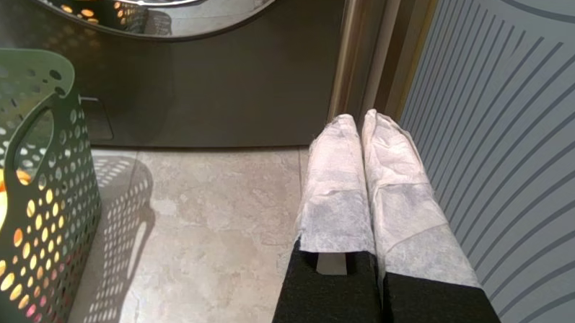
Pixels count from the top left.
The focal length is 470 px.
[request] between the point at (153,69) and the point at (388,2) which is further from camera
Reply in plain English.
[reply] The point at (153,69) lies farther out.
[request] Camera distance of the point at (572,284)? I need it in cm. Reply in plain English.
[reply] It's 24.9 centimeters away.
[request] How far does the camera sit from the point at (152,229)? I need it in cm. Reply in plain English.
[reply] About 84.9 centimeters from the camera.
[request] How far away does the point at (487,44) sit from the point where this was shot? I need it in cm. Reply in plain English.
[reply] Its depth is about 28.2 centimeters.
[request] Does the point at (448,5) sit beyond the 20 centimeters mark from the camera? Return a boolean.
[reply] True
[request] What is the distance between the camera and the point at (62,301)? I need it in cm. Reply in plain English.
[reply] Estimated at 70.1 centimeters.
